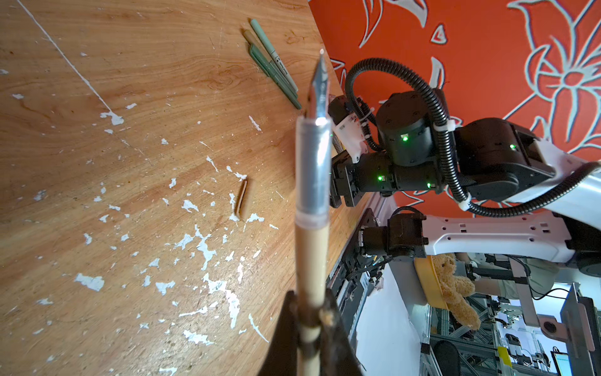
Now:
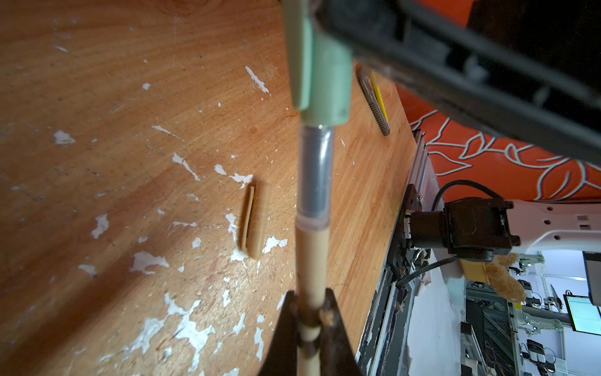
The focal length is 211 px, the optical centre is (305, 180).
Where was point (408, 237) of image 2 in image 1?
[361, 245]
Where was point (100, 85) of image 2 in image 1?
[180, 120]
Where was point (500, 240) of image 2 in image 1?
[416, 240]
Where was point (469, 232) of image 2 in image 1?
[398, 237]
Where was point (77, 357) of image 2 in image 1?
[157, 238]
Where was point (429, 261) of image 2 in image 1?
[383, 272]
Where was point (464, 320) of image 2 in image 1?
[425, 342]
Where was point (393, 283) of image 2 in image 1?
[346, 277]
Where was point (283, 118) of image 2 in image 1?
[269, 146]
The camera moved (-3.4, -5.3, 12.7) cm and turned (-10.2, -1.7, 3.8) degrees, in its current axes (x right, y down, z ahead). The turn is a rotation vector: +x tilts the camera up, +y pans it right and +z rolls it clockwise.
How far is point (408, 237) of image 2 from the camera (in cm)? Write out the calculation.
Match in image 1: (361, 245)
Lens distortion: small
Without the rotation = (361, 245) rotated by (10.2, 1.7, -3.8) degrees = (368, 202)
Disparity in x = 368 - 408 = -40 px
Pixels from centre = 368 - 305 = 63 px
Depth = (focal length * move right - pixels from centre * move ahead) / disparity = (211 * (-3.4) - 63 * 12.7) / (-40) = (-717.4 - 800.1) / (-40) = -1517.5 / (-40) = 37.9 cm
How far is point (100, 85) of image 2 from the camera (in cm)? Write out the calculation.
Match in image 1: (180, 120)
Lens distortion: small
Without the rotation = (180, 120) rotated by (10.2, 1.7, -3.8) degrees = (175, 87)
Disparity in x = 175 - 100 = 75 px
Pixels from centre = 175 - 305 = -130 px
Depth = (focal length * move right - pixels from centre * move ahead) / disparity = (211 * (-3.4) - (-130) * 12.7) / 75 = (-717.4 - (-1651)) / 75 = 933.6 / 75 = 12.4 cm
